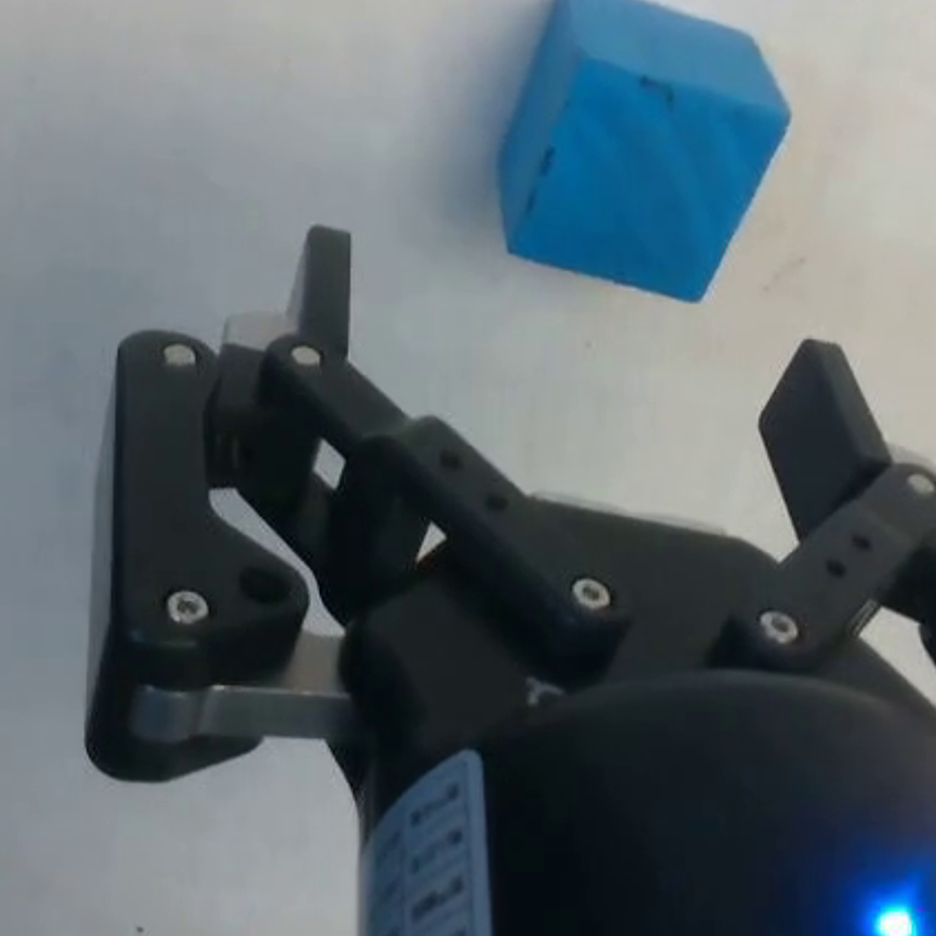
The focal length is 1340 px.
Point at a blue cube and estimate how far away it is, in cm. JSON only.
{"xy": [650, 120], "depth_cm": 29.2}
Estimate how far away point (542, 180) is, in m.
0.302
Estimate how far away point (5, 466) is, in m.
0.423
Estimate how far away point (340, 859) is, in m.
0.542
